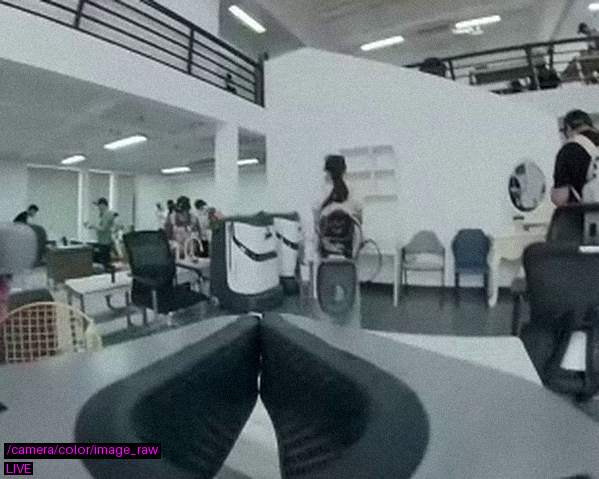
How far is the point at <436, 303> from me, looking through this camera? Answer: Depth: 10.1 ft.
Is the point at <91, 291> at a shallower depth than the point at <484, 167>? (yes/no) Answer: Yes
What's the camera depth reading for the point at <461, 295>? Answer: Estimated at 10.6 ft.
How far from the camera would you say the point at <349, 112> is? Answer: The point at <349, 112> sits about 11.7 ft away.
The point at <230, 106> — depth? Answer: Looks like 11.3 ft.
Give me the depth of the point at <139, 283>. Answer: The depth is 7.3 ft.
